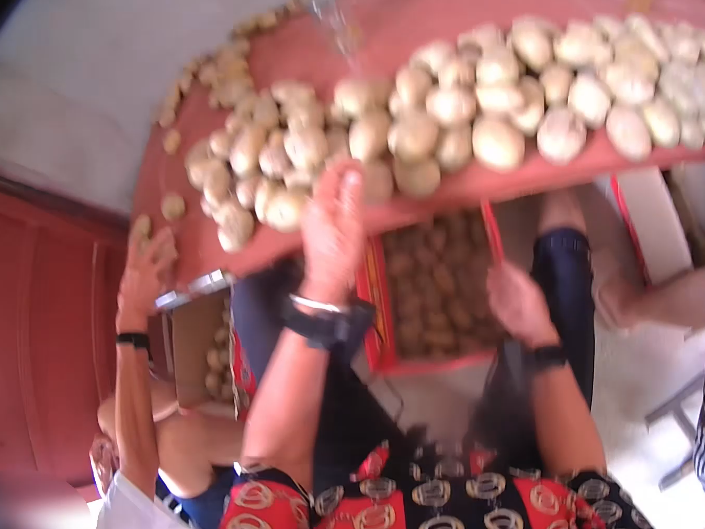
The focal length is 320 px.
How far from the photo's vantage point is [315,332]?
0.297 meters

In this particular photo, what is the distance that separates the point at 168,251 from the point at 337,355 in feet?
1.351

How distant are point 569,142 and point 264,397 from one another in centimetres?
43.5

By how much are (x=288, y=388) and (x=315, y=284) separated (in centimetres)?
10.2

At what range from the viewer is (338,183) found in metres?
0.306

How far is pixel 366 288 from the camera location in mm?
605

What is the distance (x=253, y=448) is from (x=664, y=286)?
739 millimetres

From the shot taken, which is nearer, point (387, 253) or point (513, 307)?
point (513, 307)

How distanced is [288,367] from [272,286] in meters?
0.206

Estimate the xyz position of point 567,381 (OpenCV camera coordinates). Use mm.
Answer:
(261, 142, 312)

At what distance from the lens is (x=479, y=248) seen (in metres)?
0.697

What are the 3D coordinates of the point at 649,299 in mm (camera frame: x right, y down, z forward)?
(585, 54, 435)

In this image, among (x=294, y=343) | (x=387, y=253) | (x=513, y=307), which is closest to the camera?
(x=294, y=343)

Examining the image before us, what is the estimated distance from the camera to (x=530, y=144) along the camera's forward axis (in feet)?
1.102

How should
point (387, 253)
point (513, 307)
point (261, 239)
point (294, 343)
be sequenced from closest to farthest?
1. point (294, 343)
2. point (513, 307)
3. point (261, 239)
4. point (387, 253)

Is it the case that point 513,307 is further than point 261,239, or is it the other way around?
point 261,239

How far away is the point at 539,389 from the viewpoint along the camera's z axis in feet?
1.063

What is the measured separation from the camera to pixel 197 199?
580 mm

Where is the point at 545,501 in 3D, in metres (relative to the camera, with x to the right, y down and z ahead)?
(0.156, 0.201, 0.181)

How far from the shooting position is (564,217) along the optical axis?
497 mm

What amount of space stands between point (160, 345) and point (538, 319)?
3.931 ft

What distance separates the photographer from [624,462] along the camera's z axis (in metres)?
0.476
